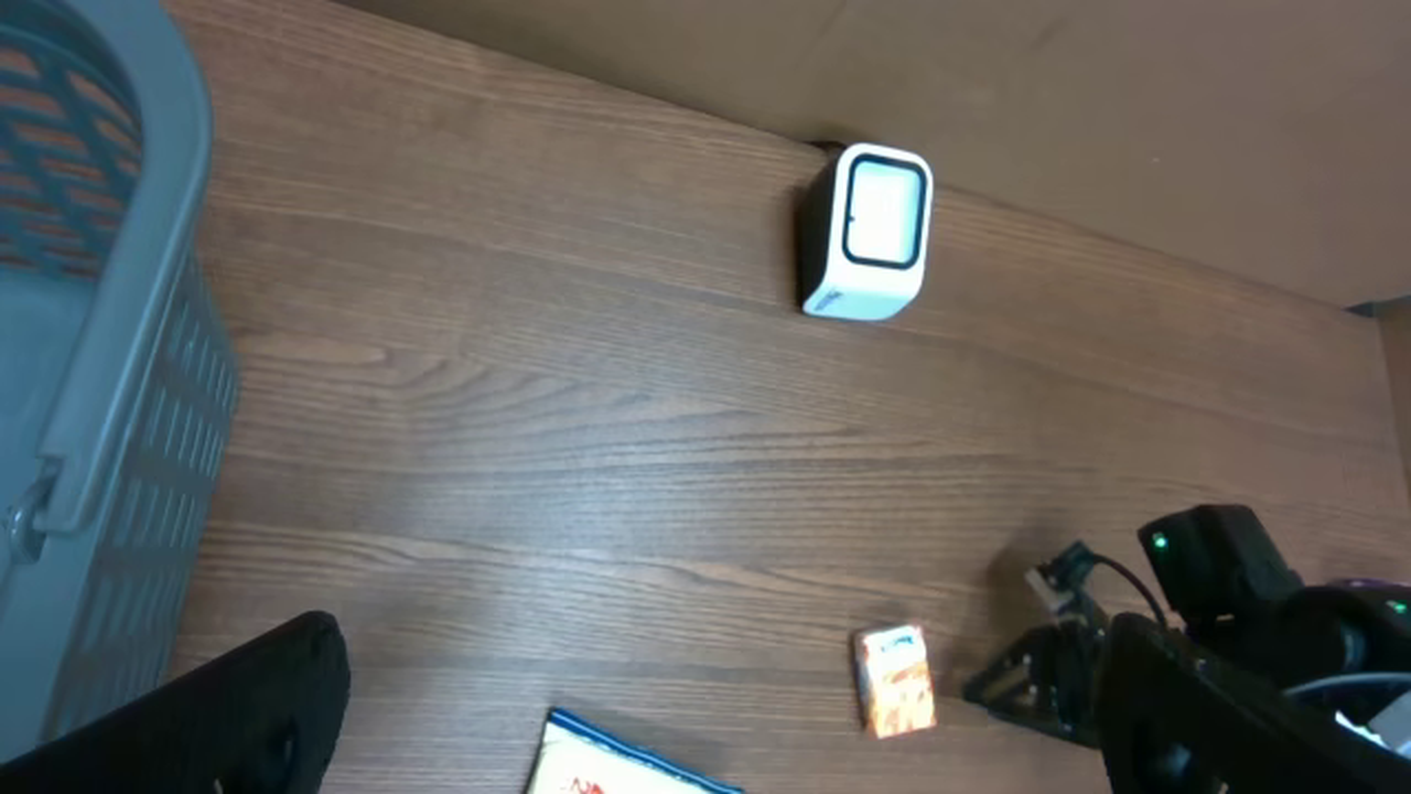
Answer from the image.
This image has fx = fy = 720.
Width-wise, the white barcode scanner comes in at 10.3 centimetres.
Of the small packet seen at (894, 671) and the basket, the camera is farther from the small packet.
